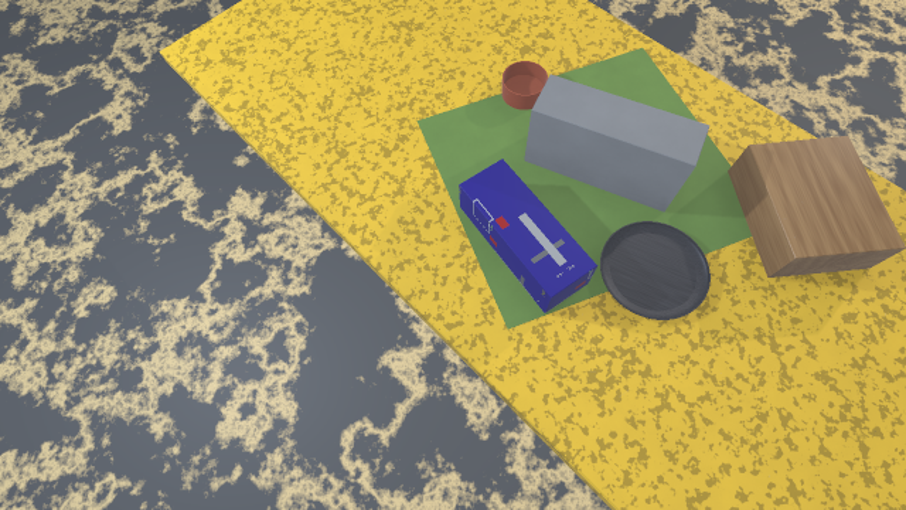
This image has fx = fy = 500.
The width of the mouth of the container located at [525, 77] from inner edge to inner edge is 0.066 m.
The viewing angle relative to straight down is 25°.
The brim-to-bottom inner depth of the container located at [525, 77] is 0.027 m.
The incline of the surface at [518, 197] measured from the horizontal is 0°.
